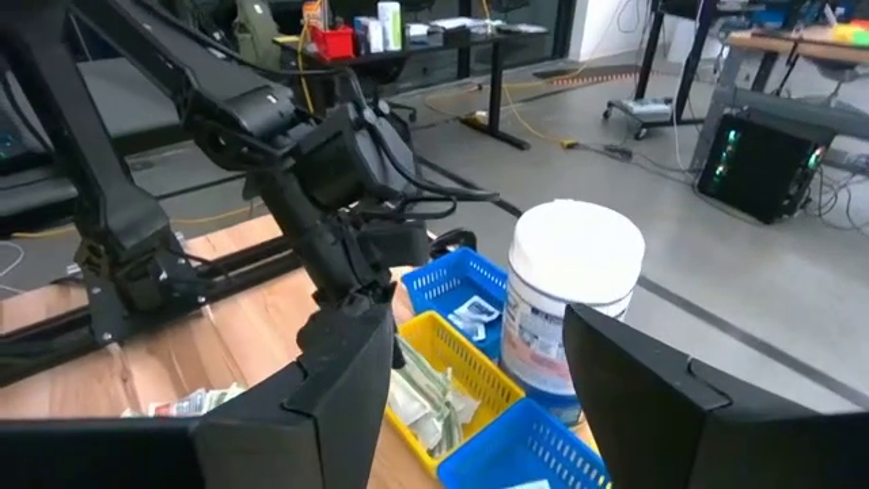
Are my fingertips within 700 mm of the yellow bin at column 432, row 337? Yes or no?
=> Yes
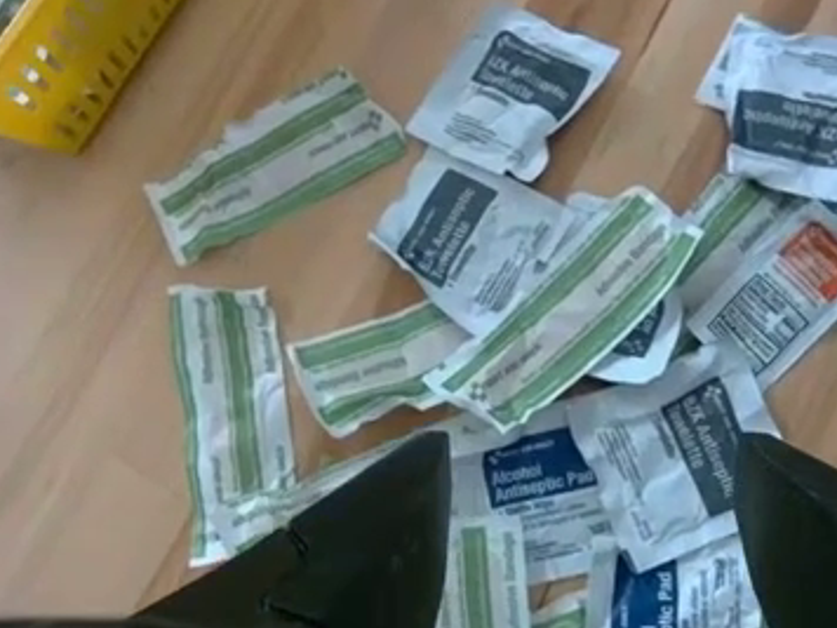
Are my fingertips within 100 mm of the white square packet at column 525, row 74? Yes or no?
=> No
